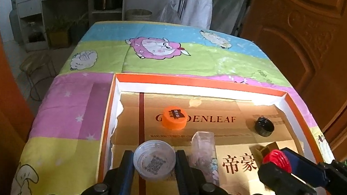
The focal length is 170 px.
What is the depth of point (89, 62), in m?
0.281
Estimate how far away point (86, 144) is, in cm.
17.2
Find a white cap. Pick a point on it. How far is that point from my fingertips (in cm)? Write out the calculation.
Where the fingertips would meet: at (155, 155), depth ≈ 13.1 cm
White cap: at (154, 163), depth ≈ 11.5 cm
Ahead = object depth - fingertip depth = 11.5 - 13.1 = -1.6 cm
Right of the fingertips ≈ 0.0 cm
Down from the fingertips ≈ 0.1 cm
Total distance = √(ahead² + right² + down²) = √((-1.6)² + 0.0² + 0.1²) = 1.6 cm
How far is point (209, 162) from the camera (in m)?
0.151
